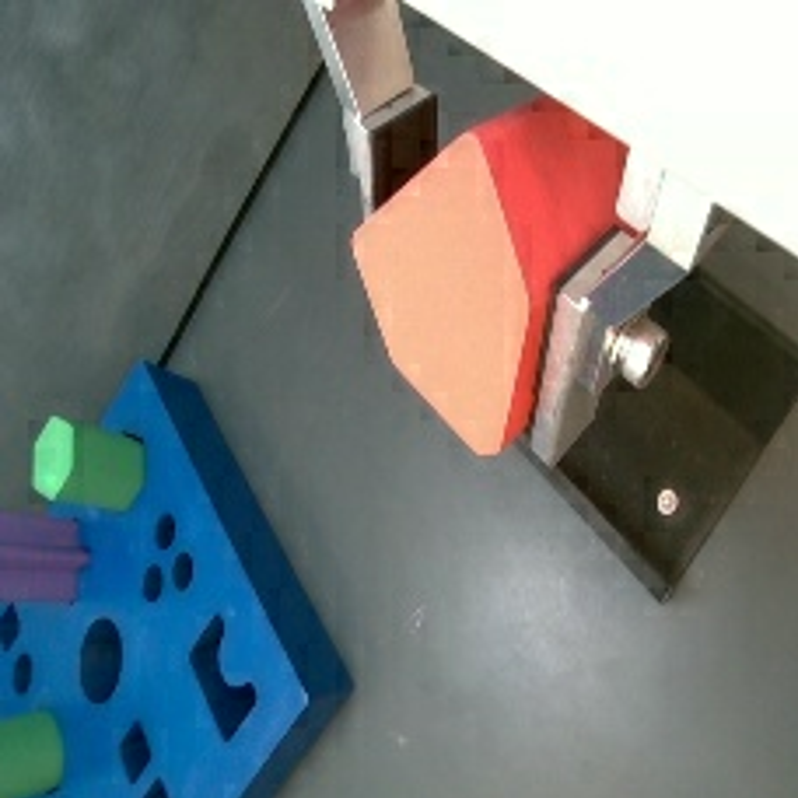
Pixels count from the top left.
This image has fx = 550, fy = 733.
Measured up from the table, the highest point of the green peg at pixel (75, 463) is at 100 mm.
